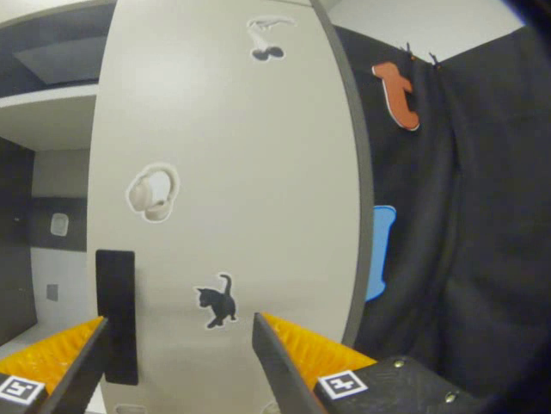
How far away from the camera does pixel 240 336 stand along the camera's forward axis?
9.20 inches

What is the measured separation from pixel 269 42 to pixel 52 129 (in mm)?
338

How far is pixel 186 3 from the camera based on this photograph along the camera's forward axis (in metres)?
0.23

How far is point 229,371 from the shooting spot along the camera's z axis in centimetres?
23.0

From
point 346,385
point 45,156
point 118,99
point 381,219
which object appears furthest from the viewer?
point 381,219

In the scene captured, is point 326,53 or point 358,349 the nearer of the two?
point 326,53

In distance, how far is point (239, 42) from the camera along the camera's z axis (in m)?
0.24

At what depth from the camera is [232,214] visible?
23.3cm

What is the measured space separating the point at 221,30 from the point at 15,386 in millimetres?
350

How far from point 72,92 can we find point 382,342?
107.2 centimetres

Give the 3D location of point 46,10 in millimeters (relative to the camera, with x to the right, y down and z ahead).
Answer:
(-261, -308, 179)

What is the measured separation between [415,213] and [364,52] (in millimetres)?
598

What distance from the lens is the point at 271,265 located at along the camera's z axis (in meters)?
0.24

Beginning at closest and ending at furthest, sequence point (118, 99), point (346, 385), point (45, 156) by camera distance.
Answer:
point (346, 385)
point (118, 99)
point (45, 156)

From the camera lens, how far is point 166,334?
21.3cm

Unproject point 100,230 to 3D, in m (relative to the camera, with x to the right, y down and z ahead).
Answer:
(-0.146, 0.023, 0.197)

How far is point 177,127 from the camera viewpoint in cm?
22.1

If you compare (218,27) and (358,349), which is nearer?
(218,27)

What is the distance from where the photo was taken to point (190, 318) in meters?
0.22

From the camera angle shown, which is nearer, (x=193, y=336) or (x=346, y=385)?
(x=346, y=385)

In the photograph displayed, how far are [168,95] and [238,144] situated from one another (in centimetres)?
8.2

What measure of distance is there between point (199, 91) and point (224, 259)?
0.17m

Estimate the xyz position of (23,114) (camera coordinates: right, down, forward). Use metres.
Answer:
(-0.305, -0.142, 0.222)
